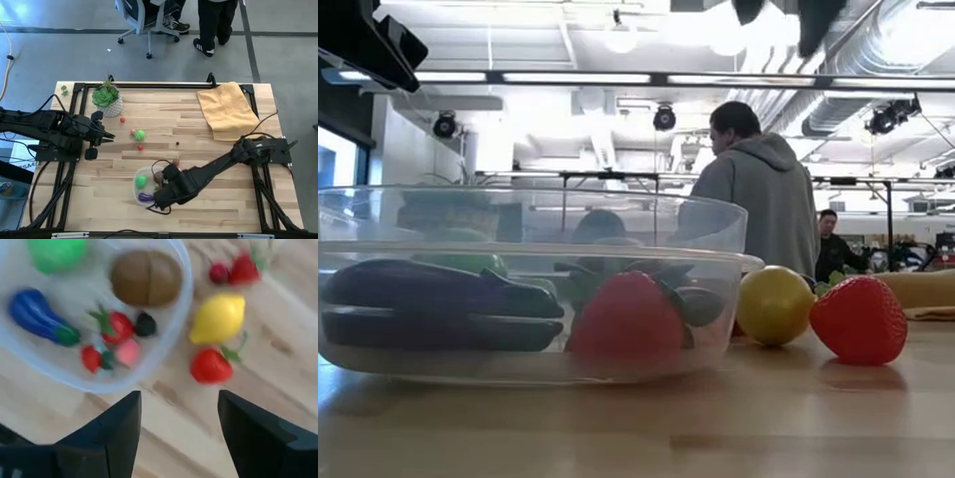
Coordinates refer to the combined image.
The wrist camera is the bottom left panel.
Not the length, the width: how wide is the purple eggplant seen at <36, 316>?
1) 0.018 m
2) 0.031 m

2

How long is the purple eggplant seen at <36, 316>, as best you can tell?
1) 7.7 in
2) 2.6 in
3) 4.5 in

2

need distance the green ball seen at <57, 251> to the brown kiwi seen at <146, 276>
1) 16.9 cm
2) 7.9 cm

2

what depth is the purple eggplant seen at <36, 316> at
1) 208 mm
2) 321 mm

1

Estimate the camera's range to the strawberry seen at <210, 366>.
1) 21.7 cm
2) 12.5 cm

1

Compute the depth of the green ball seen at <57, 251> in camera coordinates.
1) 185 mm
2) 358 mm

1

